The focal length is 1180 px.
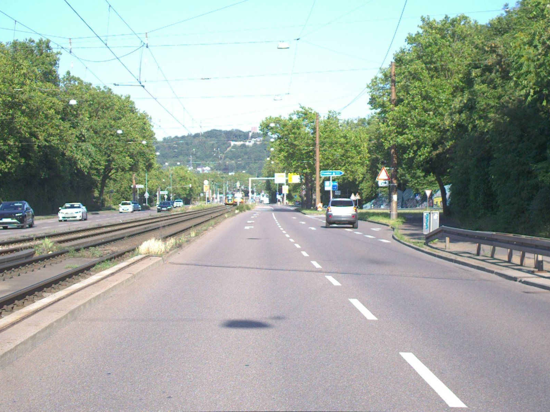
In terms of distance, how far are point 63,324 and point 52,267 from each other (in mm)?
12890

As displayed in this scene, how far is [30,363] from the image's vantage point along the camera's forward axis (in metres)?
10.2

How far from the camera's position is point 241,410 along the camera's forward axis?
27.0 ft

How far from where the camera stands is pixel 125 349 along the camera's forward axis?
11.3 metres

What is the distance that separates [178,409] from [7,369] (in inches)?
79.8

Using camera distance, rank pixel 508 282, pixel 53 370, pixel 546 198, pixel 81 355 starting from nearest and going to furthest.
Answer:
pixel 53 370 < pixel 81 355 < pixel 508 282 < pixel 546 198

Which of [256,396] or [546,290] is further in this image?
[546,290]

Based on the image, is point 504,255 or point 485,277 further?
point 504,255

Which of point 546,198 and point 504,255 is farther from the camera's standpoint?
point 546,198

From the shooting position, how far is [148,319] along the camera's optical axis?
46.1 ft

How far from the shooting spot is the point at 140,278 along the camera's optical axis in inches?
782

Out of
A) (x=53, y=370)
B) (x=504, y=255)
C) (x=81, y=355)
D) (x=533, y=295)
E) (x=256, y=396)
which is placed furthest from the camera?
(x=504, y=255)

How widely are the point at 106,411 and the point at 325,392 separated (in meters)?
1.83

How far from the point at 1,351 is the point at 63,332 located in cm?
227

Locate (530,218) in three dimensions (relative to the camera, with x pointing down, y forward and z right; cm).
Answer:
(43, 4209, 913)

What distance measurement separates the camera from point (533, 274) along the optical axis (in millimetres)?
23162

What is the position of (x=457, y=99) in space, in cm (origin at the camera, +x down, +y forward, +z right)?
(-712, 7922, 1224)

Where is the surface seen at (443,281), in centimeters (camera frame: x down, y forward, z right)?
(142, 2231, 320)

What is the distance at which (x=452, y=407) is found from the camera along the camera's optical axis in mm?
8481

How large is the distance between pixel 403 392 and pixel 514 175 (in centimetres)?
3546

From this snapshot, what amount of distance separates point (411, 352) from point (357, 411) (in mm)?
3410

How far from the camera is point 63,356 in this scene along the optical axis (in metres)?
10.7

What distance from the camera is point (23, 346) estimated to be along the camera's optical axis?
33.9ft
